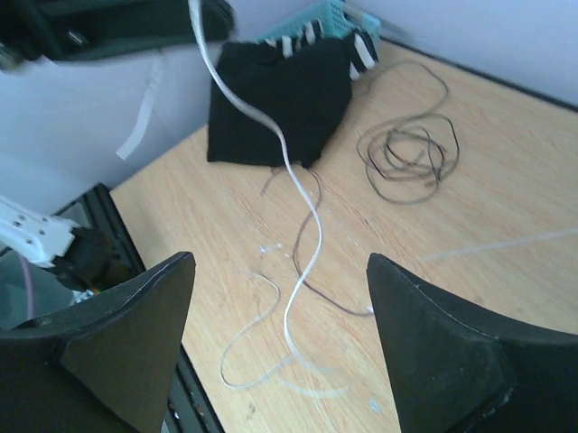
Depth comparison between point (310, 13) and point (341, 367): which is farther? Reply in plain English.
Point (310, 13) is further away.

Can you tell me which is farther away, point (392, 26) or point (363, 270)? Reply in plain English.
Point (392, 26) is further away.

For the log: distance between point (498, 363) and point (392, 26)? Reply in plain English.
It's about 907 mm.

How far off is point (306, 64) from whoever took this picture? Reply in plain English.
It's 665 mm away.

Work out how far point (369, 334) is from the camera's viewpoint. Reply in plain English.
462 mm.

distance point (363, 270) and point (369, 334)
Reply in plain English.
It comes to 93 mm.

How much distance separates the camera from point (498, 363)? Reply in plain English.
Approximately 60 mm.

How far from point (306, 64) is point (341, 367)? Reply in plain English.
That's roughly 527 mm.

